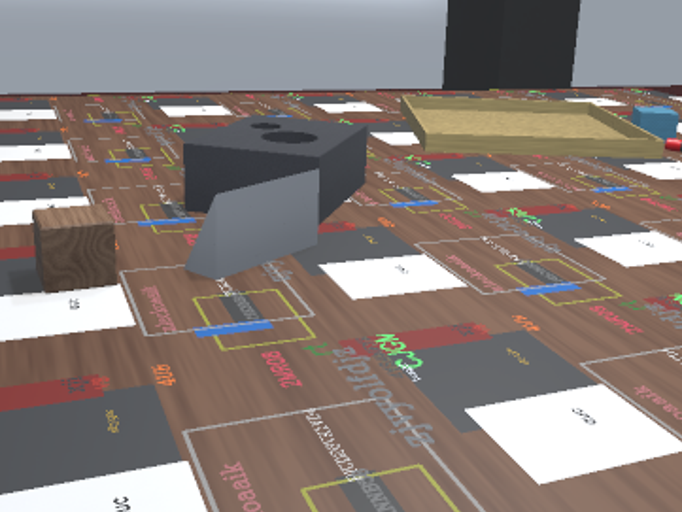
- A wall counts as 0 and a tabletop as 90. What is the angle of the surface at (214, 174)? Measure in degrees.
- Approx. 0°
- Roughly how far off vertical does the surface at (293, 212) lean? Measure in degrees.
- Approx. 0°
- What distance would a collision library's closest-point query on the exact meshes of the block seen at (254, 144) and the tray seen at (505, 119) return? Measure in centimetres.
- Approx. 13.4 cm
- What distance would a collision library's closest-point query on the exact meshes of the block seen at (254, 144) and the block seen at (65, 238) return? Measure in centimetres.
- Approx. 10.9 cm
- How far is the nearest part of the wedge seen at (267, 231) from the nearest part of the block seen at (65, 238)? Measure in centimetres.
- Approx. 3.7 cm
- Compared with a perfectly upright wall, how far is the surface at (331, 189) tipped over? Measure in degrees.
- Approx. 0°
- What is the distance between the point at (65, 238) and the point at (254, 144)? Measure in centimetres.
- Approx. 17.0 cm
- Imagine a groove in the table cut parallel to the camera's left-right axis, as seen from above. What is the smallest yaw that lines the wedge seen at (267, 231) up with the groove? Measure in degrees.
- Approx. 51°
